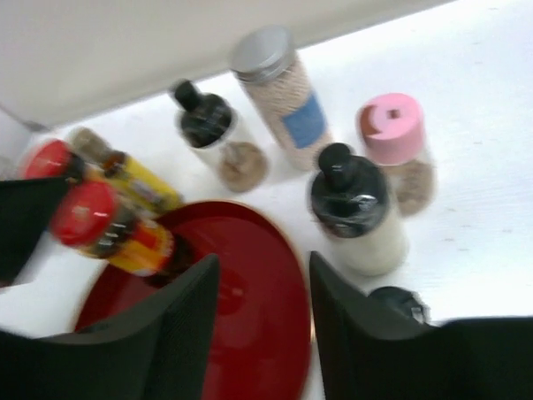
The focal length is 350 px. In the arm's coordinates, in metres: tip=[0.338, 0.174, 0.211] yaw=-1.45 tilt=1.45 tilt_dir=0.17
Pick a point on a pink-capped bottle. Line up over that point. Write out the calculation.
Pink-capped bottle: at (394, 146)
Spot straight below the gripper: (361, 347)
Error right in the image ~ 0.064 m
Error up in the image ~ 0.118 m
Image right, in the arm's axes = (cos(yaw), sin(yaw)) = (cos(-1.45), sin(-1.45)) = (0.121, -0.993)
Image up, in the arm's axes = (-sin(yaw), cos(yaw)) = (0.993, 0.121)
Move = error right * image right + error up * image up = 0.064 * (0.121, -0.993) + 0.118 * (0.993, 0.121) = (0.125, -0.049) m
New position = tip + move = (0.338, 0.174) + (0.125, -0.049) = (0.463, 0.125) m
Length of the move = sqrt(0.125**2 + (-0.049)**2) = 0.134 m
Lined up to begin with (within 0.02 m)? 0.134 >= 0.02, so no
